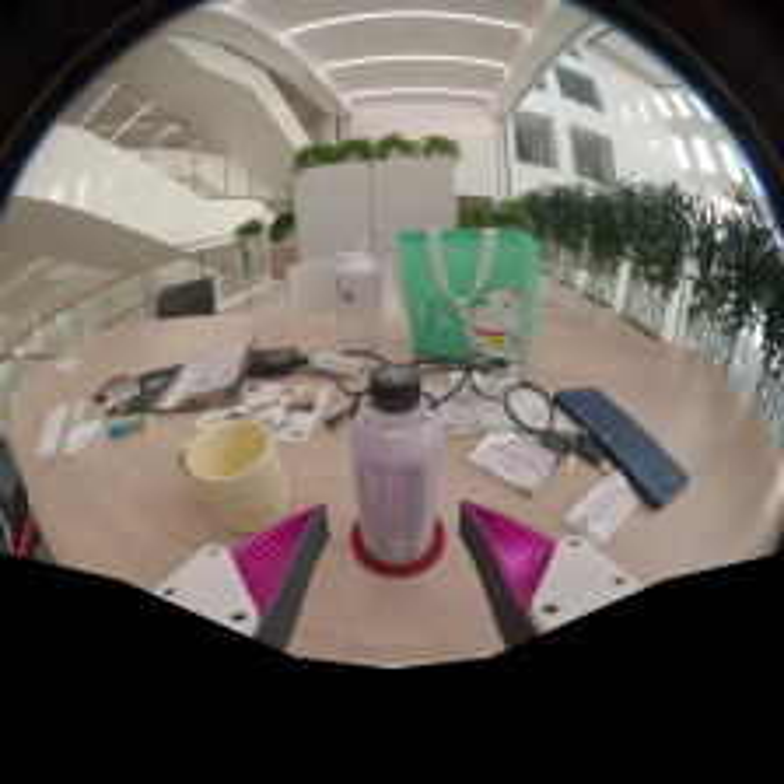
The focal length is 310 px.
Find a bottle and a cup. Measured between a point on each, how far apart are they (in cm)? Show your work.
Bottle: pixel (397, 439), depth ≈ 17.5 cm
Cup: pixel (250, 491), depth ≈ 24.0 cm
Gap across the image ≈ 14.3 cm
Depth gap = 24.0 - 17.5 = 6.5 cm
Straight-line distance = √(gap across the image² + depth gap²) = √(14.3² + 6.5²) = 15.7 cm
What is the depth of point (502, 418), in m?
0.428
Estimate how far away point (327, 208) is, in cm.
258.1
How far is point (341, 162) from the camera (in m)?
2.397
